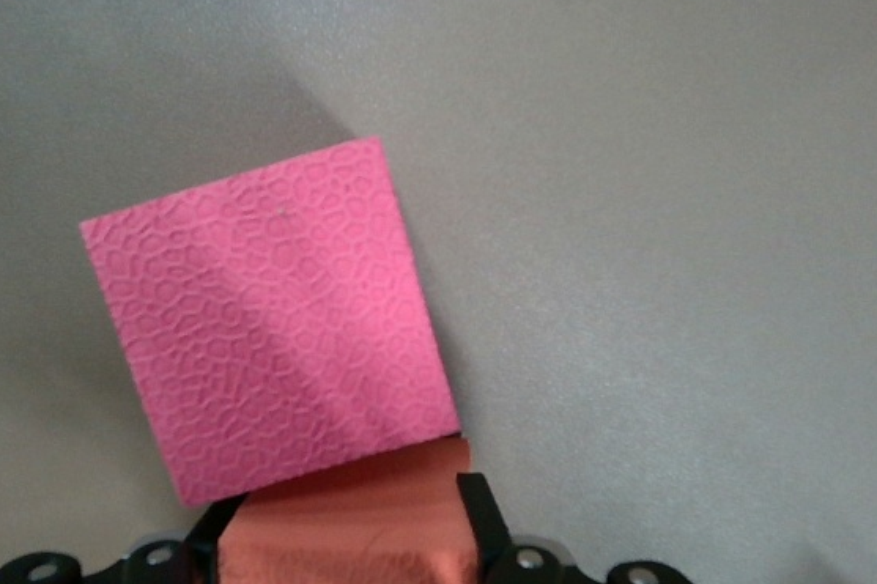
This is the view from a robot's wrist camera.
[request] In a per-half count of items, which half's total, right or left, does the darker pink block @ <273, 320> add to?
[reply] left
[request] Splitting the image down the middle, would the right piece hold less or more of the darker pink block @ <273, 320> than the left piece?
[reply] less
